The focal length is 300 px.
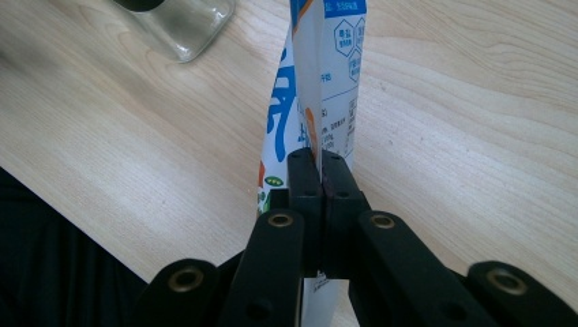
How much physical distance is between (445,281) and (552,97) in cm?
23.7

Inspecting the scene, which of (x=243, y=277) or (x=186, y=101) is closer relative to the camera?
(x=243, y=277)

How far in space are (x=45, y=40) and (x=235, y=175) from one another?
19.9 centimetres

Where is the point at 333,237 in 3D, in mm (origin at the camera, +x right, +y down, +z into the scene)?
(12, 20, 81)

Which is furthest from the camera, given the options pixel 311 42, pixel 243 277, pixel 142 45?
pixel 142 45

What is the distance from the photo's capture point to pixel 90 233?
0.216 m

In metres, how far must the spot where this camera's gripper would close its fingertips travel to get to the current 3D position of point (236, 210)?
0.114

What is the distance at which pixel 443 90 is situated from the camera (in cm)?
21.8

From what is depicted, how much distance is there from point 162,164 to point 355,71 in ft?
0.550

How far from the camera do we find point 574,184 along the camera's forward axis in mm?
202

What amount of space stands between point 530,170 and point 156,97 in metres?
0.280

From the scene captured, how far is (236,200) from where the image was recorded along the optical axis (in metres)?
0.214

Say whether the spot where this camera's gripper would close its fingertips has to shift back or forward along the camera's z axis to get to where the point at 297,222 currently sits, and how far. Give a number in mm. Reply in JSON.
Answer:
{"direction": "back", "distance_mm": 40}

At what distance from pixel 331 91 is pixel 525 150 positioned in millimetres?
184

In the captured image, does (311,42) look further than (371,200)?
No

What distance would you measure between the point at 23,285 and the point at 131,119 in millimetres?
176

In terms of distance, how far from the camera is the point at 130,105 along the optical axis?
231 millimetres

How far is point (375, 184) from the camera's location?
0.690 ft

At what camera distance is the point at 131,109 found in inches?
9.07

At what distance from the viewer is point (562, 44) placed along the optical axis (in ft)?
0.716

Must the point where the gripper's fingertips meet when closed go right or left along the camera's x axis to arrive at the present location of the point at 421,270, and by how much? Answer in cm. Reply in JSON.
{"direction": "right", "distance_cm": 1.7}

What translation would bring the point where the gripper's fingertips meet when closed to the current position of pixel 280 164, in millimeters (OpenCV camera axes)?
(-13, -6, 29)

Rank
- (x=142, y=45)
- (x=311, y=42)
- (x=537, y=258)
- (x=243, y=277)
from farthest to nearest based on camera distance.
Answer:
(x=142, y=45), (x=537, y=258), (x=311, y=42), (x=243, y=277)

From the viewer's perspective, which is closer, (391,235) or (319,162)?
(391,235)

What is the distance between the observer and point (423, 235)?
0.666 ft

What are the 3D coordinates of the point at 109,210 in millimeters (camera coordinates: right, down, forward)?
(-133, 35, 218)

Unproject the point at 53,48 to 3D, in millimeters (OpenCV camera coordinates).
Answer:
(-194, -95, 243)
